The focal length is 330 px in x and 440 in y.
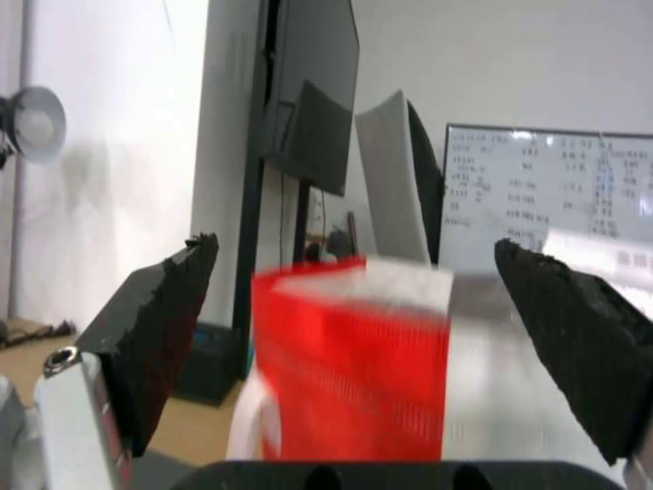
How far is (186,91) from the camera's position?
815 millimetres

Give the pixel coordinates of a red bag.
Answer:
(354, 368)

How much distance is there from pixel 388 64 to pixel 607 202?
179.5 centimetres

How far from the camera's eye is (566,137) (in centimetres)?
233.8

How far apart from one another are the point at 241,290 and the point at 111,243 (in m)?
0.354

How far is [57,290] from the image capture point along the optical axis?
2.975 feet

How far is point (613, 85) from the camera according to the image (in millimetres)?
2371

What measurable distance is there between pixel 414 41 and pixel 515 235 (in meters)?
1.414

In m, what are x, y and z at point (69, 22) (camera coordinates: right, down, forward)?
(-0.696, -0.443, 0.874)

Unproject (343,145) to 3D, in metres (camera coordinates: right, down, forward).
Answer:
(0.063, -0.312, 1.408)

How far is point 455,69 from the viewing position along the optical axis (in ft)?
8.653

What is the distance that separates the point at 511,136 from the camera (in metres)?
2.417

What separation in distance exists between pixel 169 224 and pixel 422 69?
2.433 meters

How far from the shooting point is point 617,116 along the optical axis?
237.1cm

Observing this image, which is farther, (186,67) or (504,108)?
(504,108)

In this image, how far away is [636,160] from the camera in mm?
2263

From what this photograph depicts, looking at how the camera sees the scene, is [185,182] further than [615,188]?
No

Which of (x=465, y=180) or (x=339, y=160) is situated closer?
(x=339, y=160)
